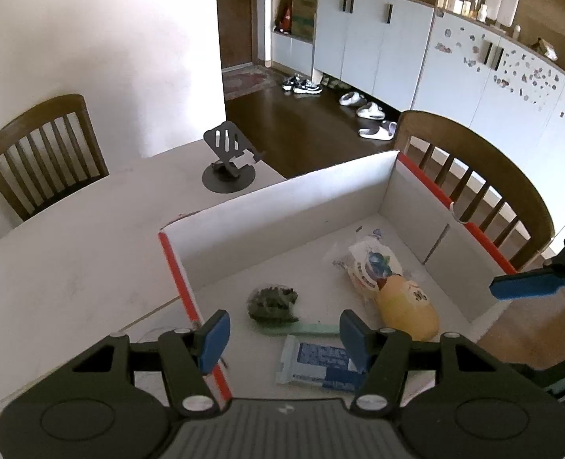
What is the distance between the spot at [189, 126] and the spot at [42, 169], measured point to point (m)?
It comes to 0.651 metres.
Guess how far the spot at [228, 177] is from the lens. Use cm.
Depth: 45.2 centimetres.
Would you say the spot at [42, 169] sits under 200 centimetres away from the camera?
yes
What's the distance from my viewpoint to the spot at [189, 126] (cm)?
Roughly 119.9 centimetres from the viewpoint.
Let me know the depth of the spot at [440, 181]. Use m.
About 0.661 metres from the camera.
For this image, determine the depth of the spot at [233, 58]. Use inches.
Its depth is about 102.7 inches.
